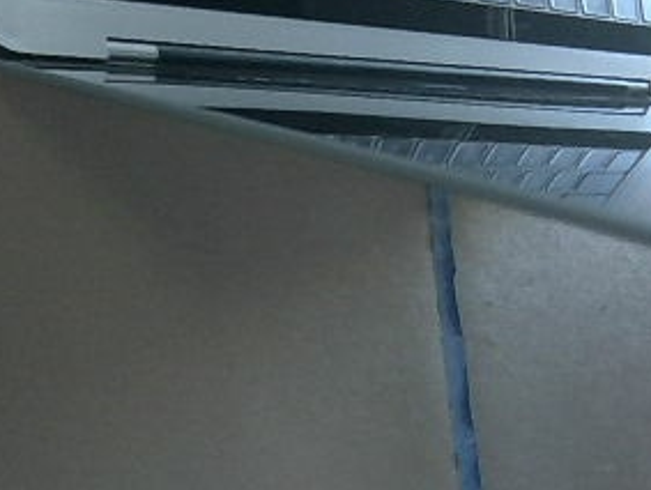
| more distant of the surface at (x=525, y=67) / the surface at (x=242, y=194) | The surface at (x=525, y=67). |
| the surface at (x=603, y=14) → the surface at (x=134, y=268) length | 221 mm. |
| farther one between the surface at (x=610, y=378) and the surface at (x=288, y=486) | The surface at (x=610, y=378). |
